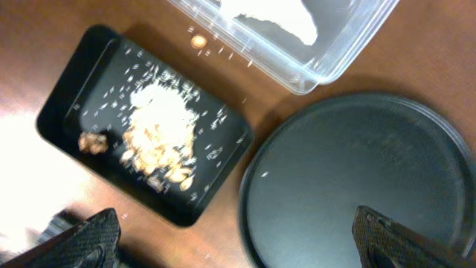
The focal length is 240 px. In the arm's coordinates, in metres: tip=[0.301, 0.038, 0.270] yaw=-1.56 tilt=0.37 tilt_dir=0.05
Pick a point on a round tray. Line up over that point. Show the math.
Round tray: pixel (367, 151)
Where the gripper would land: (240, 141)
Gap right in the picture ~ 0.196 m
Gap up in the picture ~ -0.013 m
Picture right, in the arm's axes = (cos(yaw), sin(yaw)) = (cos(-1.56), sin(-1.56)) = (0.011, -1.000)
Picture up, in the arm's axes = (-sin(yaw), cos(yaw)) = (1.000, 0.011)
Move = gap right * picture right + gap up * picture up = 0.196 * (0.011, -1.000) + (-0.013) * (1.000, 0.011) = (-0.011, -0.196) m
New position = tip + move = (0.301, 0.038) + (-0.011, -0.196) = (0.290, -0.158) m
Distance to move = sqrt((-0.011)**2 + (-0.196)**2) = 0.196 m
Lined up before moving (within 0.02 m)? 0.196 >= 0.02, so no
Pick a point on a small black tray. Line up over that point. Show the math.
Small black tray: pixel (111, 66)
Where the gripper would land: (240, 141)
Gap right in the picture ~ -0.199 m
Gap up in the picture ~ 0.111 m
Picture right, in the arm's axes = (cos(yaw), sin(yaw)) = (cos(-1.56), sin(-1.56)) = (0.011, -1.000)
Picture up, in the arm's axes = (-sin(yaw), cos(yaw)) = (1.000, 0.011)
Move = gap right * picture right + gap up * picture up = -0.199 * (0.011, -1.000) + 0.111 * (1.000, 0.011) = (0.109, 0.200) m
New position = tip + move = (0.301, 0.038) + (0.109, 0.200) = (0.410, 0.238) m
Distance to move = sqrt(0.109**2 + 0.200**2) = 0.228 m
Lined up before moving (within 0.02 m)? 0.228 >= 0.02, so no
